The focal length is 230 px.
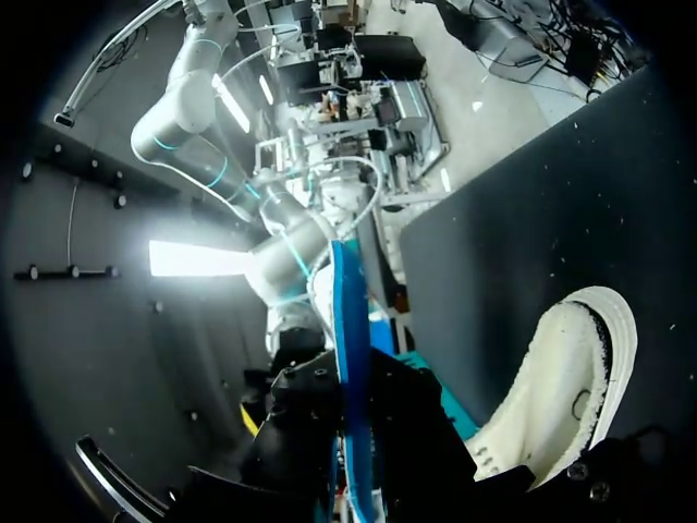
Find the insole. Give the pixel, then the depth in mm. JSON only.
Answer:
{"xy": [346, 359], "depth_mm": 84}

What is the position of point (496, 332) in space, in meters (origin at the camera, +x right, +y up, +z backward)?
(0.172, -0.080, -0.236)

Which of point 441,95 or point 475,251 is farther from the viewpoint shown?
point 441,95

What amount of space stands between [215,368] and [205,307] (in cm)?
94.7

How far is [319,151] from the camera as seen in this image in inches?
142.46

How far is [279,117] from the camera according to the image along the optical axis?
4603 mm

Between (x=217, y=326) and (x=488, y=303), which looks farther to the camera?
(x=217, y=326)

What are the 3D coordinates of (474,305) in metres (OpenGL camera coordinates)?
(0.166, -0.053, -0.288)

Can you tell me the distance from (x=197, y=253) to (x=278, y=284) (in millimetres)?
2350

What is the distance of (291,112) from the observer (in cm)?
452.6

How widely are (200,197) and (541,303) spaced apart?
3.715m

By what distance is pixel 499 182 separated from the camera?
18.9 centimetres

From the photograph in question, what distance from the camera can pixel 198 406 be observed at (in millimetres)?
2174

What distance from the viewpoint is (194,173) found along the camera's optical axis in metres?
0.402

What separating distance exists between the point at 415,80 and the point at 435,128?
554 mm

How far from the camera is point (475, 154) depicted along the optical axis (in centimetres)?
116.1

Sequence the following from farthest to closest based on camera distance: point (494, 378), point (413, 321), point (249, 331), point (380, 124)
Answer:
point (249, 331) > point (380, 124) > point (413, 321) > point (494, 378)

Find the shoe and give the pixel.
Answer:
(567, 391)

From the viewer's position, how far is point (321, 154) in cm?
361.9
